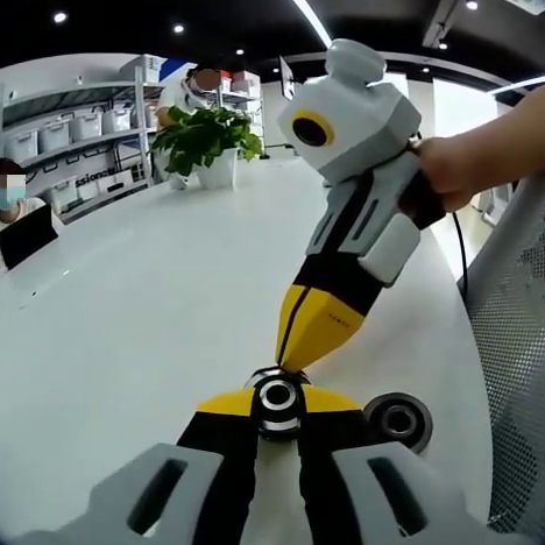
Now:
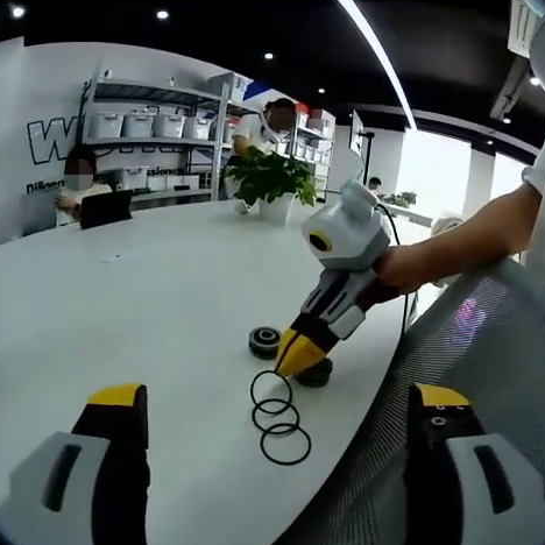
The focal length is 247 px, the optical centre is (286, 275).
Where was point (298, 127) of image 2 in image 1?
[223, 93]
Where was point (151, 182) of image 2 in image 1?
[83, 191]
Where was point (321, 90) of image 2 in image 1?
[240, 51]
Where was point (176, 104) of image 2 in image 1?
[91, 104]
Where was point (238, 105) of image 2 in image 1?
[155, 85]
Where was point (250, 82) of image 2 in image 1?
[164, 60]
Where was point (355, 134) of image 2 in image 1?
[286, 81]
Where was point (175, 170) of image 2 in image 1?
[105, 172]
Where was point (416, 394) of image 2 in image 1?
on the gripper
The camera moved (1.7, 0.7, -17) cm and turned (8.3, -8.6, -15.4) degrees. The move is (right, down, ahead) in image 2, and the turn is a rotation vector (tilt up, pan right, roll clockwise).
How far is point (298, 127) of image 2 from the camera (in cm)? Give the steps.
Match in image 1: (223, 93)
Lens distortion: too large to triangulate
Depth by eye ≈ 350.7 cm
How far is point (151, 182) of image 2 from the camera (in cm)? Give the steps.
Match in image 1: (83, 191)
Lens distortion: too large to triangulate
Depth by eye ≈ 213.3 cm
